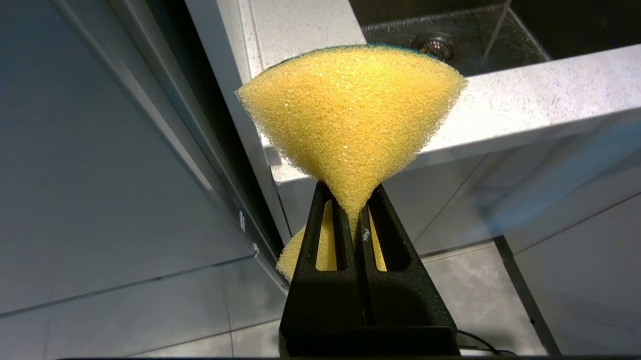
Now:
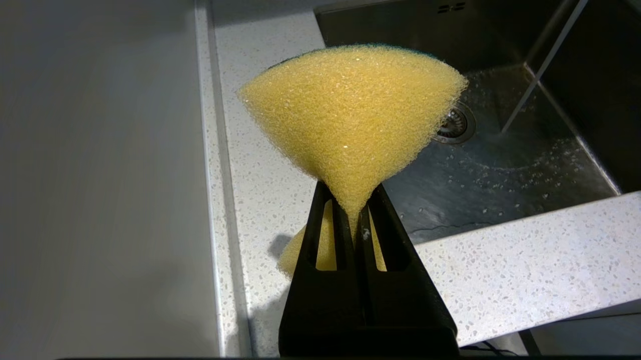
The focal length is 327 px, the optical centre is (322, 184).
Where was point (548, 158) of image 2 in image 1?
hidden
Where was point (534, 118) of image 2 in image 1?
[512, 47]
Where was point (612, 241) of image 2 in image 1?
[556, 85]
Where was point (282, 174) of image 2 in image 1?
[299, 45]
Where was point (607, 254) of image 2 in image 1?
[551, 93]
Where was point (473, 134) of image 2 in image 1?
[459, 60]
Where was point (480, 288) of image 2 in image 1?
[453, 113]
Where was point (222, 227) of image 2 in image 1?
[257, 63]
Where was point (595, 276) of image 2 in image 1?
[541, 106]
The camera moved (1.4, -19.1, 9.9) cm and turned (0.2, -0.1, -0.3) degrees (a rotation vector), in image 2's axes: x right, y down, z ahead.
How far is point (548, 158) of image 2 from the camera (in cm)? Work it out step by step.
Same point in image 1: hidden, so can't triangulate
Depth ≈ 64.8 cm
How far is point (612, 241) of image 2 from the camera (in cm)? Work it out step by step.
Same point in image 1: (556, 85)
Lens distortion: small
Without the rotation = (556, 85) rotated by (-0.2, 0.1, 0.3) degrees = (557, 87)
Parallax in y = 87 − 241 = -154 px
Pixels from centre = 87 − 184 = -97 px
Depth = (focal length × move down − pixels from centre × move ahead) ÷ parallax = (327 × (-19.1) − (-97) × 9.9) ÷ (-154) = (-6245.7 − (-960.3)) ÷ (-154) = -5285.4 ÷ (-154) = 34.3 cm
